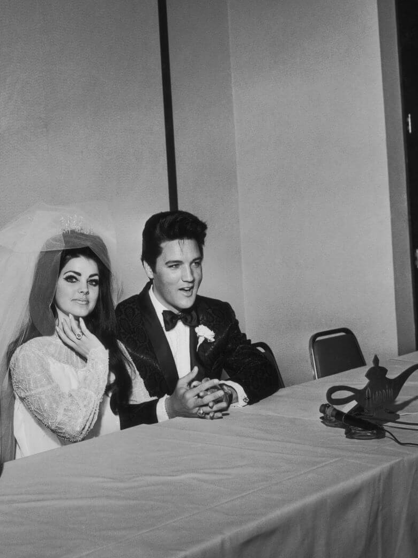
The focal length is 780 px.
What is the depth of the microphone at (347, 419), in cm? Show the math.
Opposite edges: (321, 405), (382, 430)
Physical size parallel to the image plane ~ 17.4 cm
Size in pixels = sqrt((382 - 321)**2 + (430 - 405)**2) = 66 px
Depth = focal length * physical size / size in pixels = 780 * 17.4 / 66 = 205.6 cm
